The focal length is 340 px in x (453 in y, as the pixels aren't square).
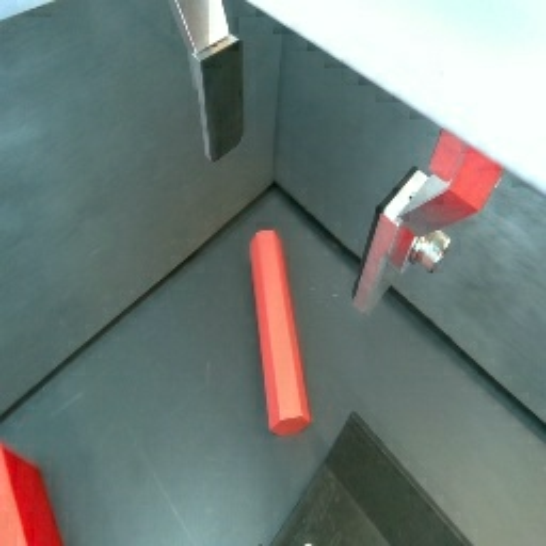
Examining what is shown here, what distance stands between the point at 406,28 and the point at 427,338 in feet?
0.98

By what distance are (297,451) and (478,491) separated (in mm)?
144

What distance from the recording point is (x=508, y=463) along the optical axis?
0.27 m

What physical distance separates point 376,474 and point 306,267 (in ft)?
0.56

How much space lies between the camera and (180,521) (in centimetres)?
25.0

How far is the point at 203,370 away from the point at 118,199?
5.82 inches

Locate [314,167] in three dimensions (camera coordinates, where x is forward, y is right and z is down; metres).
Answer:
(0.386, 0.056, -0.094)

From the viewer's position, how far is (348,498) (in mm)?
252

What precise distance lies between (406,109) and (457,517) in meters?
0.28

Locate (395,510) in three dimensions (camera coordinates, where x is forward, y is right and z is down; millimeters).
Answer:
(235, 92, 126)

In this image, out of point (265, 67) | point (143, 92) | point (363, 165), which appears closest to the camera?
point (143, 92)

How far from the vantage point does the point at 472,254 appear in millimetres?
305

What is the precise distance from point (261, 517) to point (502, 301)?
0.25 meters

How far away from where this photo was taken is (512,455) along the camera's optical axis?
0.899ft

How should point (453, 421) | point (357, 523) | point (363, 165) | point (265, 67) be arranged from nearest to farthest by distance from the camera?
point (357, 523), point (453, 421), point (363, 165), point (265, 67)

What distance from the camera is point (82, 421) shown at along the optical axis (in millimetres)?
284

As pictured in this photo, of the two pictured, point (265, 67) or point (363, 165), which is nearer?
point (363, 165)

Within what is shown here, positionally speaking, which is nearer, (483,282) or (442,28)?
(442,28)

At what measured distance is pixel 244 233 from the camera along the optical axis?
0.39m

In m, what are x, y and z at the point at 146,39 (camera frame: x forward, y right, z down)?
(0.327, -0.119, -0.175)

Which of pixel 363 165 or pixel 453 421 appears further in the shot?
pixel 363 165

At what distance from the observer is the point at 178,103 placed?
0.35 metres

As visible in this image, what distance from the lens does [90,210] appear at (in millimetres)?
308
